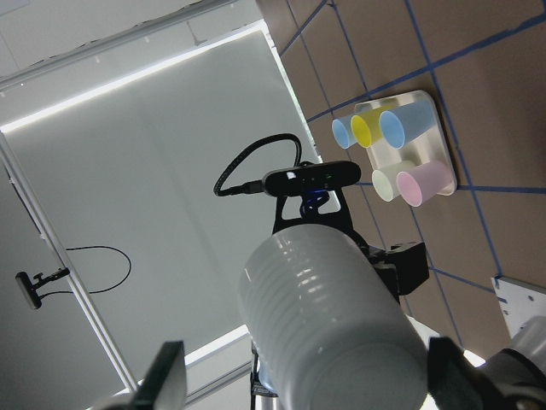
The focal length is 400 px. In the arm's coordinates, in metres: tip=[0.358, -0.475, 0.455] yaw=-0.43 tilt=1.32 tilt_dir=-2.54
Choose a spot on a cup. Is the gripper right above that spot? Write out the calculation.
Cup: pixel (333, 334)
Where the gripper would land: (303, 348)
Gap right in the image ≈ 0.002 m
Gap up in the image ≈ 0.017 m
Image right, in the arm's axes = (cos(yaw), sin(yaw)) = (cos(-0.43), sin(-0.43)) = (0.909, -0.417)
Image up, in the arm's axes = (-sin(yaw), cos(yaw)) = (0.417, 0.909)
Move = gap right × image right + gap up × image up = 0.002 × (0.909, -0.417) + 0.017 × (0.417, 0.909) = (0.009, 0.015) m
Target = tip + move = (0.358, -0.475) + (0.009, 0.015) = (0.367, -0.460) m
Distance to move = √(0.009² + 0.015²) = 0.017 m
Lined up (within 0.02 m)? 0.017 < 0.02, so yes
